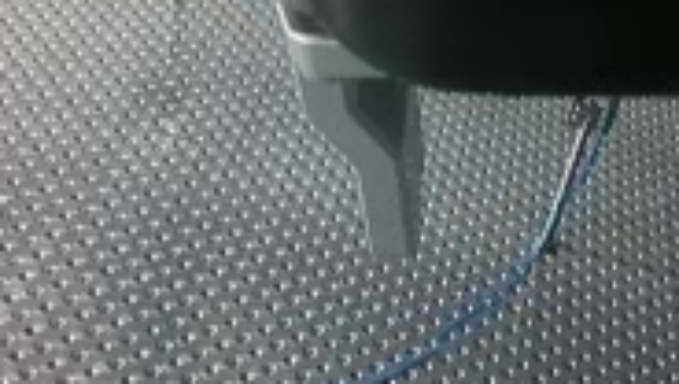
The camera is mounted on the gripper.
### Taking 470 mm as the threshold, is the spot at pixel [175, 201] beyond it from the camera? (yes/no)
yes

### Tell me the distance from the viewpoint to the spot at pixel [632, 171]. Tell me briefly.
890 mm from the camera.

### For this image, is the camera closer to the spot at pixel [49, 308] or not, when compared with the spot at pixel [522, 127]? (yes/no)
yes

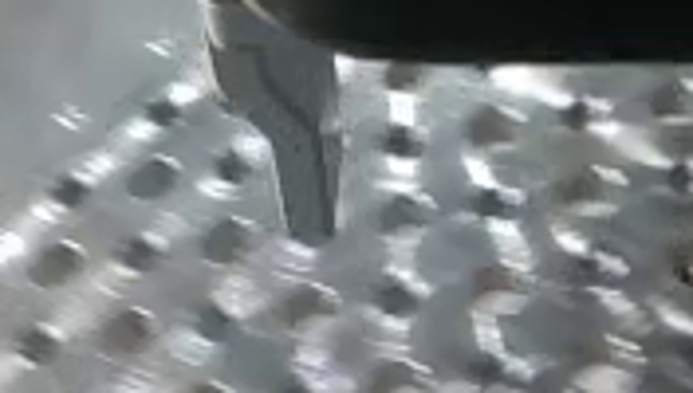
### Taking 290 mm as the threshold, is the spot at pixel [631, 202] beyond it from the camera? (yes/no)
no

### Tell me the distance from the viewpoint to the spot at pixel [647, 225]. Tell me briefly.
169 mm from the camera.

